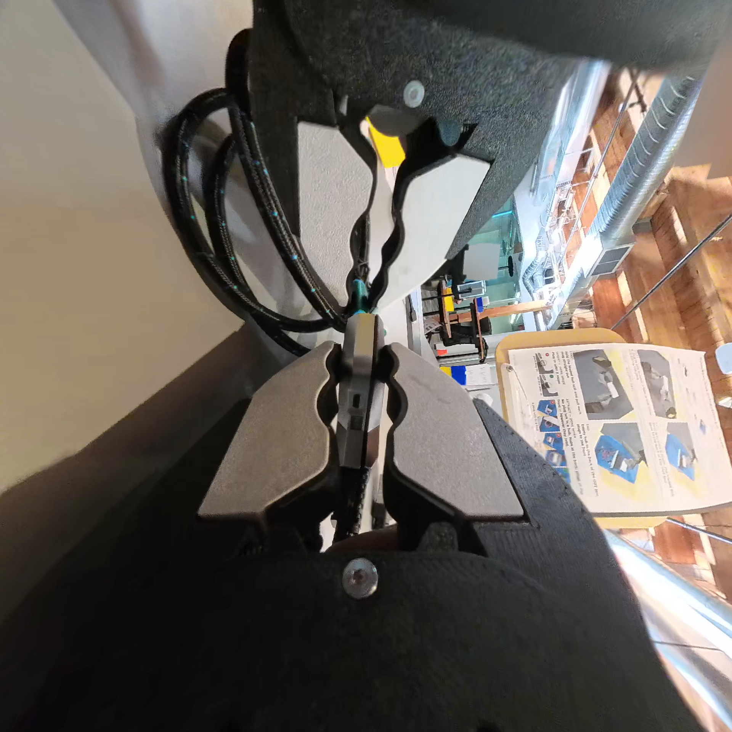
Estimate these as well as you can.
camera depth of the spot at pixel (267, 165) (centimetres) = 10.3
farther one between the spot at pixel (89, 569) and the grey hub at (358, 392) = grey hub at (358, 392)
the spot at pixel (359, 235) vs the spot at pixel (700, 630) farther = spot at pixel (700, 630)
